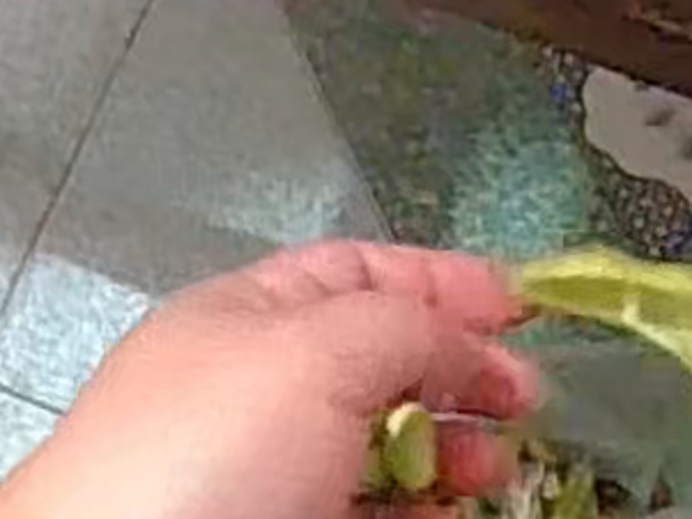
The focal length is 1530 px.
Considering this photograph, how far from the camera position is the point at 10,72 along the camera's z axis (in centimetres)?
76.9

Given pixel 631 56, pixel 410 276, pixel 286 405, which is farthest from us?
pixel 631 56

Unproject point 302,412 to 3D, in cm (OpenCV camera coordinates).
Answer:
(-0.7, 2.5, 25.0)

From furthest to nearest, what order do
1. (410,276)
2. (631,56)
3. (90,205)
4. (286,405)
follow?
(90,205) > (631,56) > (410,276) > (286,405)

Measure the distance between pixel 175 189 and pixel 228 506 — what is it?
0.528 metres

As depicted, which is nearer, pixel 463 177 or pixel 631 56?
pixel 631 56

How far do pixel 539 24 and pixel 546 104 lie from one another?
384mm

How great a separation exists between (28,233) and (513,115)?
0.253m

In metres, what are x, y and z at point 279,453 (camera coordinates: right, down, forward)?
(-0.011, 0.031, 0.246)

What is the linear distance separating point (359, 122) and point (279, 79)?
0.154 ft

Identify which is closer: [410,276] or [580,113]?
[410,276]

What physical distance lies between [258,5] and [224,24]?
0.020 metres

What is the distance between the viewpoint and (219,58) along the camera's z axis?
0.785m

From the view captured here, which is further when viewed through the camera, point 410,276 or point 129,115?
point 129,115

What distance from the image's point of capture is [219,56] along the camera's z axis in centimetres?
78.6

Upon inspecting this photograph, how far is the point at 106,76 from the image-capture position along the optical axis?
2.545 feet

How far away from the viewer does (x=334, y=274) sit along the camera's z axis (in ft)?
1.011

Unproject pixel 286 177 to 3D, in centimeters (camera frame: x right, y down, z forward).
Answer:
(-3.0, -4.1, 76.7)

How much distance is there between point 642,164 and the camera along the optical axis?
793 millimetres

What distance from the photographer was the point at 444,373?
281mm

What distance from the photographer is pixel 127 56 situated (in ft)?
2.560

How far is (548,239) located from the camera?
30.10 inches

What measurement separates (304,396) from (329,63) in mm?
556
